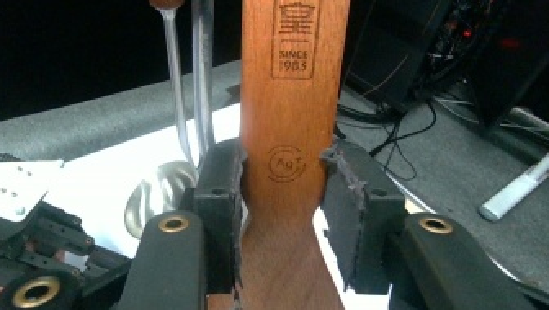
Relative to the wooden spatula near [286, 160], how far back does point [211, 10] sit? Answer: 0.137 meters.
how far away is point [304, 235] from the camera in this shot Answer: 0.101 meters.
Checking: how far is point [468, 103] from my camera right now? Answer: 1.889 meters.
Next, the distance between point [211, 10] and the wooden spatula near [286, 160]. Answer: 0.175 meters.
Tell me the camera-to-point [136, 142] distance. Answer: 0.483 meters.
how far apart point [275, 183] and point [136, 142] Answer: 0.432 meters.
